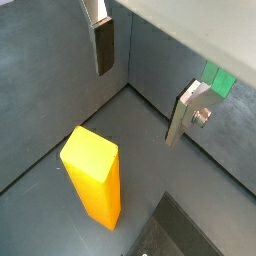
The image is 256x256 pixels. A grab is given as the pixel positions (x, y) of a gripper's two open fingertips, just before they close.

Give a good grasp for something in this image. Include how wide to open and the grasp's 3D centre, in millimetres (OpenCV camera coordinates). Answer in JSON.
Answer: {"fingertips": [[60, 196], [124, 148]], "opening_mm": 80, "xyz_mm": [-34, 35, 175]}

